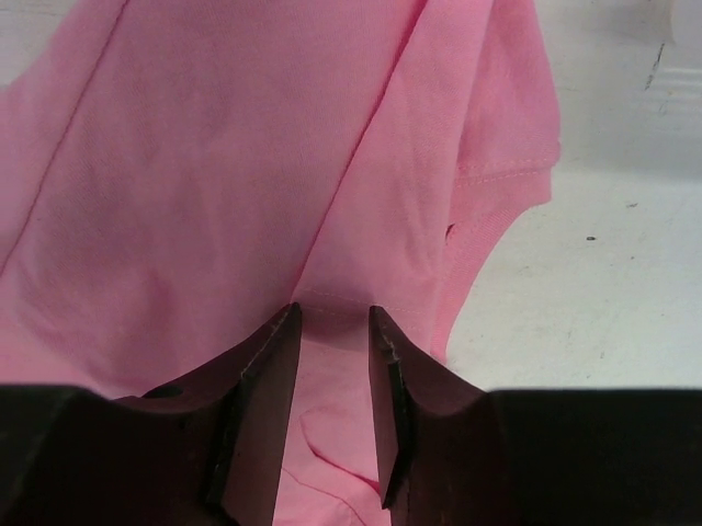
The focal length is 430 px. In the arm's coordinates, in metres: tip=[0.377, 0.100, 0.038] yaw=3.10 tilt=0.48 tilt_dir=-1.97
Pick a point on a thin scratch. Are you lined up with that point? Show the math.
Thin scratch: pixel (659, 57)
Where the gripper would land: (329, 301)
Error right in the image: about 0.124 m
Error up in the image: about 0.084 m
Image right, in the arm's axes = (cos(yaw), sin(yaw)) = (cos(3.10), sin(3.10)) = (-0.999, 0.042)
Image up, in the arm's axes = (-sin(yaw), cos(yaw)) = (-0.042, -0.999)
Move = error right * image right + error up * image up = 0.124 * (-0.999, 0.042) + 0.084 * (-0.042, -0.999) = (-0.127, -0.079) m
Goal = tip + move = (0.377, 0.100) + (-0.127, -0.079) = (0.250, 0.021) m
Length of the move = sqrt((-0.127)^2 + (-0.079)^2) = 0.150 m
Lined up (within 0.02 m)? 0.150 >= 0.02, so no
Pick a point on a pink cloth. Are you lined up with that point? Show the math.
Pink cloth: pixel (217, 161)
Where the gripper would land: (329, 301)
Error right in the image: about -0.034 m
Error up in the image: about 0.052 m
Image right, in the arm's axes = (cos(yaw), sin(yaw)) = (cos(3.10), sin(3.10)) = (-0.999, 0.042)
Image up, in the arm's axes = (-sin(yaw), cos(yaw)) = (-0.042, -0.999)
Move = error right * image right + error up * image up = -0.034 * (-0.999, 0.042) + 0.052 * (-0.042, -0.999) = (0.032, -0.053) m
Goal = tip + move = (0.377, 0.100) + (0.032, -0.053) = (0.409, 0.047) m
Length of the move = sqrt(0.032^2 + (-0.053)^2) = 0.062 m
Lined up (within 0.02 m)? 0.062 >= 0.02, so no
